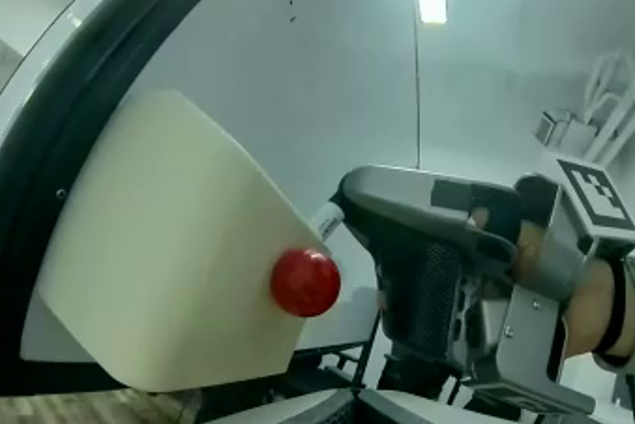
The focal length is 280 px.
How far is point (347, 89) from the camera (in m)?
0.396
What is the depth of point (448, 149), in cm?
284.3
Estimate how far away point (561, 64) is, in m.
2.094
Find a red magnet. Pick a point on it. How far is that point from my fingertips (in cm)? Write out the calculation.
Where the fingertips would meet: pixel (372, 383), depth ≈ 11.0 cm
Red magnet: pixel (304, 286), depth ≈ 11.8 cm
Forward = object depth − fingertip depth = 11.8 − 11.0 = 0.8 cm
Right of the fingertips ≈ -2.9 cm
Down from the fingertips ≈ -4.0 cm
Distance = √(forward² + right² + down²) = √(0.8² + (-2.9)² + (-4.0)²) = 5.0 cm
